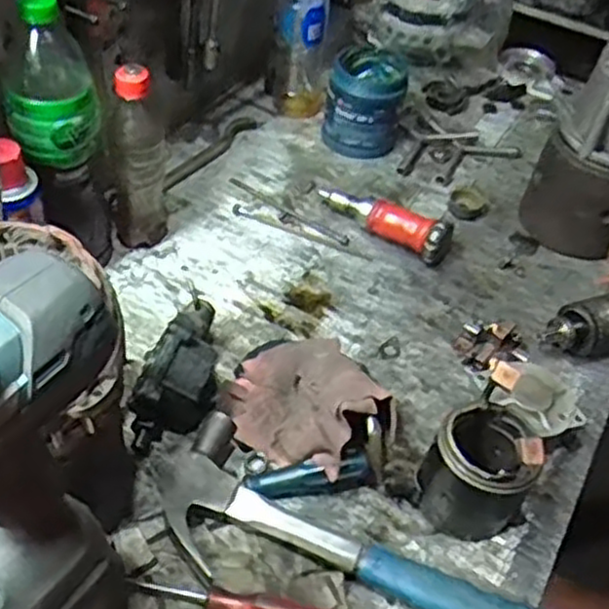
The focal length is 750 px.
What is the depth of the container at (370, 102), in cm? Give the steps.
Opposite edges: (364, 45), (364, 159)
Actual size ≈ 14.0 cm
Size in the image = 159 − 45 = 114 px
Depth = focal length × actual size / size in the image = 750 × 14.0 / 114 = 92.1 cm
